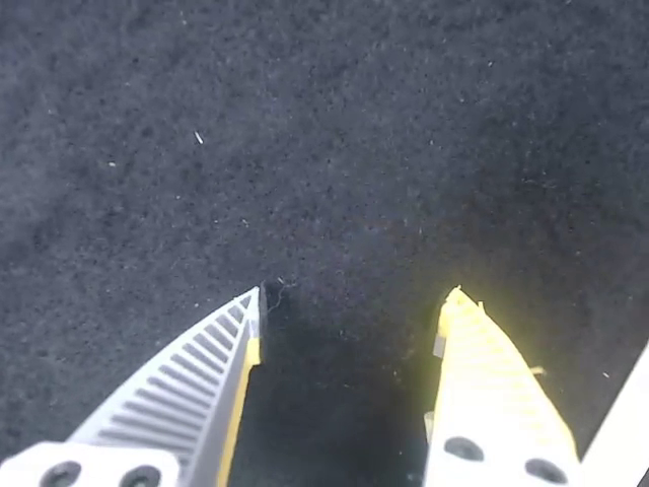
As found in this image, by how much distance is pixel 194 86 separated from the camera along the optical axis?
0.117 metres

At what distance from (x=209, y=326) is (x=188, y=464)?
0.118 ft

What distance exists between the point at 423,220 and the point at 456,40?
49mm

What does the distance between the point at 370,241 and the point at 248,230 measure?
1.32 inches

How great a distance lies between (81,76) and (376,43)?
0.075 metres

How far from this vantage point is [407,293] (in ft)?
0.428

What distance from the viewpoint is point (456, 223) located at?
0.129m

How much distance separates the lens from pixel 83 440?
73 millimetres

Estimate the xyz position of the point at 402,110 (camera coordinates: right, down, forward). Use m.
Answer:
(0.021, -0.036, 0.124)

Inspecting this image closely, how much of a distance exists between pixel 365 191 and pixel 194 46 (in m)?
0.057

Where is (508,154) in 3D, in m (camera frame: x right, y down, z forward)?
(0.051, -0.025, 0.128)

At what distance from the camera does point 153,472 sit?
0.219 ft

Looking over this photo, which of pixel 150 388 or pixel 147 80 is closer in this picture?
pixel 150 388

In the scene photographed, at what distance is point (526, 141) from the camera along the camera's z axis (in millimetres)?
128

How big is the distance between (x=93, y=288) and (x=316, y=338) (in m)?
0.061

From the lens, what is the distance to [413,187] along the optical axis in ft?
0.415

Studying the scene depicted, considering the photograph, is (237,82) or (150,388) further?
(237,82)

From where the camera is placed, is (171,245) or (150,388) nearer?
(150,388)

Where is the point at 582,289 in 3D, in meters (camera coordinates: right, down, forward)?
(0.076, 0.014, 0.135)

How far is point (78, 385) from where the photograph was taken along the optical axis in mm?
124

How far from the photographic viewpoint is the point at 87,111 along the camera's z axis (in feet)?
0.380
